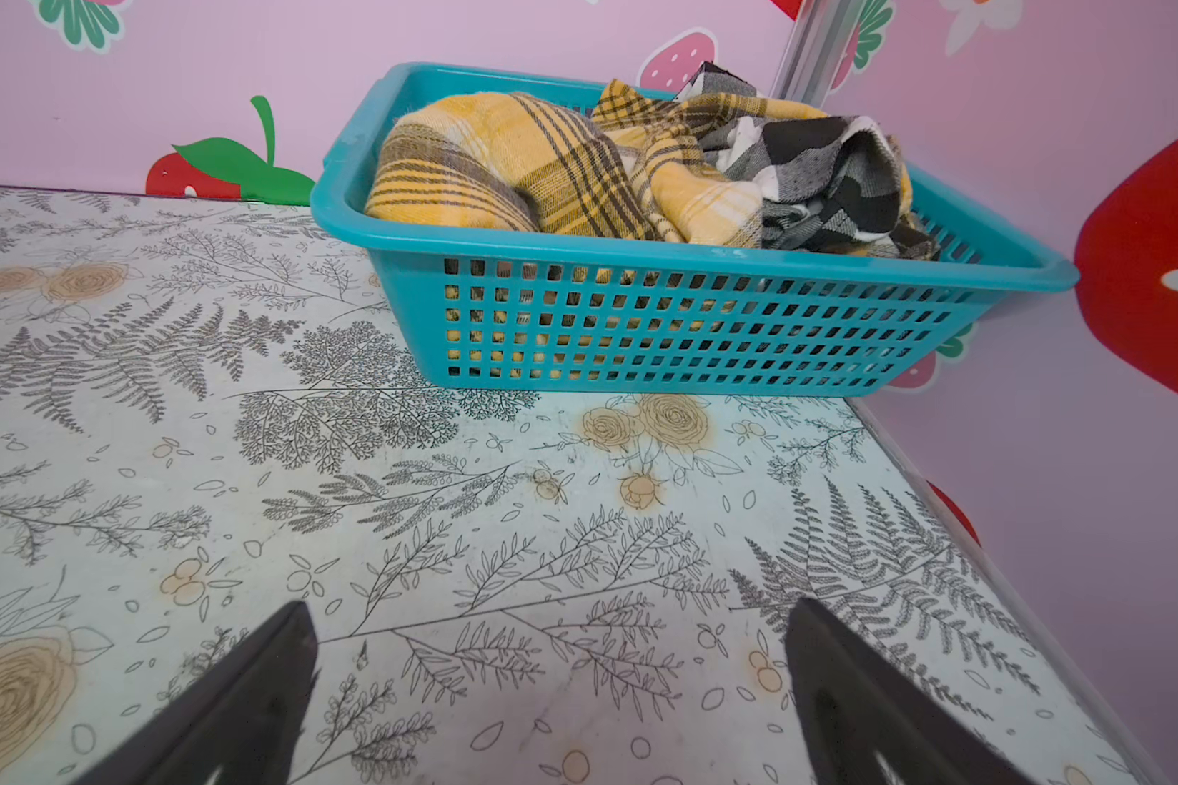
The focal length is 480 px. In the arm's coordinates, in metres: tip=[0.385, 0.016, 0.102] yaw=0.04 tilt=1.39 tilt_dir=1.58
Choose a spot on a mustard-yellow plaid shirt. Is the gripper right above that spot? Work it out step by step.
Mustard-yellow plaid shirt: at (525, 160)
Going straight down, the gripper lands at: (509, 780)
Gap right in the picture ≈ -0.011 m, after correcting for the viewing angle (in raw pixels, the point is right of the landing spot)
Gap up in the picture ≈ 0.209 m
Picture right, in the arm's axes = (cos(yaw), sin(yaw)) = (cos(0.04), sin(0.04)) = (0.999, 0.040)
Picture up, in the arm's axes = (-sin(yaw), cos(yaw)) = (-0.040, 0.999)
Move = gap right × picture right + gap up × picture up = -0.011 × (0.999, 0.040) + 0.209 × (-0.040, 0.999) = (-0.019, 0.208) m
Target = tip + move = (0.385, 0.016) + (-0.019, 0.208) = (0.366, 0.224) m
Distance to move = √((-0.019)² + 0.208²) = 0.209 m
Lined up (within 0.02 m)? 0.209 ≥ 0.02, so no
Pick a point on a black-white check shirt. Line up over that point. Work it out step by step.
Black-white check shirt: at (823, 176)
Going straight down, the gripper lands at: (509, 780)
Gap right in the picture ≈ 0.134 m
Gap up in the picture ≈ 0.190 m
Picture right, in the arm's axes = (cos(yaw), sin(yaw)) = (cos(0.04), sin(0.04)) = (0.999, 0.040)
Picture up, in the arm's axes = (-sin(yaw), cos(yaw)) = (-0.040, 0.999)
Move = gap right × picture right + gap up × picture up = 0.134 × (0.999, 0.040) + 0.190 × (-0.040, 0.999) = (0.126, 0.195) m
Target = tip + move = (0.385, 0.016) + (0.126, 0.195) = (0.511, 0.211) m
Distance to move = √(0.126² + 0.195²) = 0.232 m
Lined up already (within 0.02 m)? 0.232 ≥ 0.02, so no
